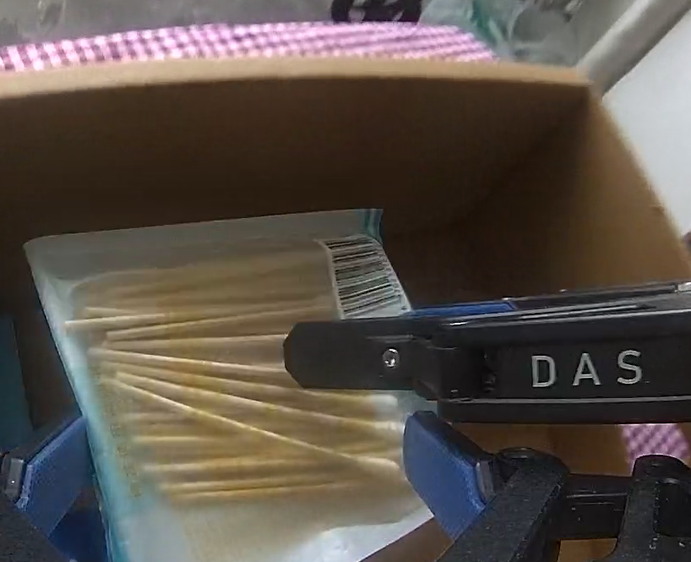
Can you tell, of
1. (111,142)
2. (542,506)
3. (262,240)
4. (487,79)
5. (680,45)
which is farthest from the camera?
(680,45)

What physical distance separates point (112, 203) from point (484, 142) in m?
0.15

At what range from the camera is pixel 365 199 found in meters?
0.25

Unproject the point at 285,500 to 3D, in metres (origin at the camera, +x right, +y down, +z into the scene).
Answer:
(-0.014, 0.056, 0.156)

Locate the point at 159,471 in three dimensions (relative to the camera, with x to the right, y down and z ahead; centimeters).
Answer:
(-4.3, 4.6, 14.2)

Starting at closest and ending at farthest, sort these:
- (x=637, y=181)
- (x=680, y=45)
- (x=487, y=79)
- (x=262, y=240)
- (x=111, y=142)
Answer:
(x=111, y=142), (x=262, y=240), (x=487, y=79), (x=637, y=181), (x=680, y=45)

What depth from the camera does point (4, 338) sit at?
0.18 m

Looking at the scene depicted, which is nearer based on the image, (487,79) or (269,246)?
(269,246)

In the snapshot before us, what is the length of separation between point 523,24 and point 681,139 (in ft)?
1.27

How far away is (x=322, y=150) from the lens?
20.1 cm

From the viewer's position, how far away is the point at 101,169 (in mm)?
160

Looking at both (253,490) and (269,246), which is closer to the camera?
(253,490)

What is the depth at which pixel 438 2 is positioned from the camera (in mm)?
1074

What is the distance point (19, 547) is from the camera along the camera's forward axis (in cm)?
6.7

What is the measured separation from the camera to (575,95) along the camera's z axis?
248 millimetres

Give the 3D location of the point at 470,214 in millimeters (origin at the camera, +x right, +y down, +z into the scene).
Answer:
(64, -34, 318)

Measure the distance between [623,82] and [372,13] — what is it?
449 mm

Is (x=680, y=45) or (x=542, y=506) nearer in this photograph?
(x=542, y=506)

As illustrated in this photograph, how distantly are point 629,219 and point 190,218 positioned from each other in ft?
0.59

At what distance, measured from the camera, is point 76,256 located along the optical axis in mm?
149

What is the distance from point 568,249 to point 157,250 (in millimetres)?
193

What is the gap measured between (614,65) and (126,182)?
0.99 meters

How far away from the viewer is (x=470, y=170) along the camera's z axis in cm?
27.2
